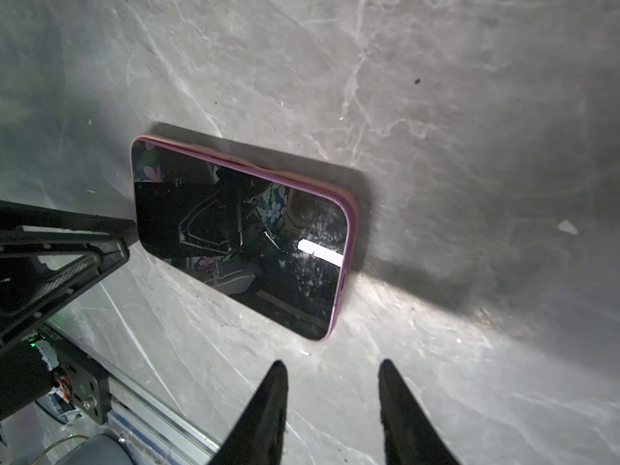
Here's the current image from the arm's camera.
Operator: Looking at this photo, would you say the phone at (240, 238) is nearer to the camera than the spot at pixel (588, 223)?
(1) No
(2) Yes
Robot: (1)
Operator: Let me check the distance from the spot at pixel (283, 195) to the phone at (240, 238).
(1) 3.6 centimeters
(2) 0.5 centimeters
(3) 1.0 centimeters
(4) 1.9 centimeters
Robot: (1)
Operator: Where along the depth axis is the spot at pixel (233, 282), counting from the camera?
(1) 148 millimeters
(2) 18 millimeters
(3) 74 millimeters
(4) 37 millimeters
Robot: (1)
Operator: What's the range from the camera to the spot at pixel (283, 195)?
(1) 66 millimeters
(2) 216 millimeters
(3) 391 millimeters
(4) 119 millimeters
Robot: (4)
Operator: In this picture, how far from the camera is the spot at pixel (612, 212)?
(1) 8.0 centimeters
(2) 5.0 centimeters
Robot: (1)
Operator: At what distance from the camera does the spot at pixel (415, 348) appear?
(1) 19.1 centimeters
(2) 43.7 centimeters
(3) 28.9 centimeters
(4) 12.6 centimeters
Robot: (4)
